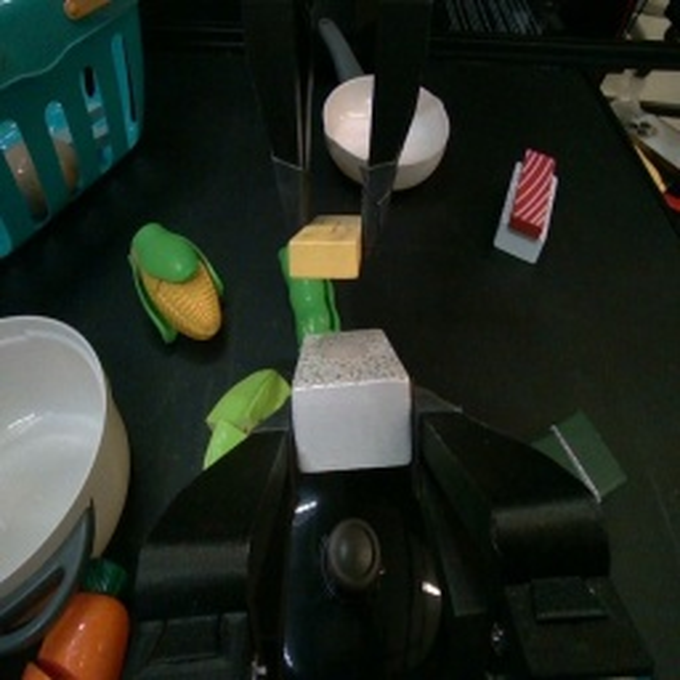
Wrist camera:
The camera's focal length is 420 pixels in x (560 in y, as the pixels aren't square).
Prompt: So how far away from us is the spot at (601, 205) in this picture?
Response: Approximately 41.6 cm.

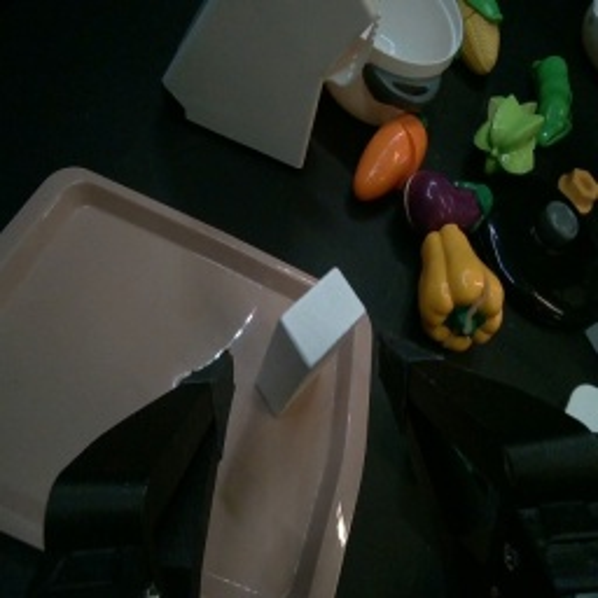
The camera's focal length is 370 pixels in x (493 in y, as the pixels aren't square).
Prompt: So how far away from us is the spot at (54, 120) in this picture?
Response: Approximately 26.4 cm.

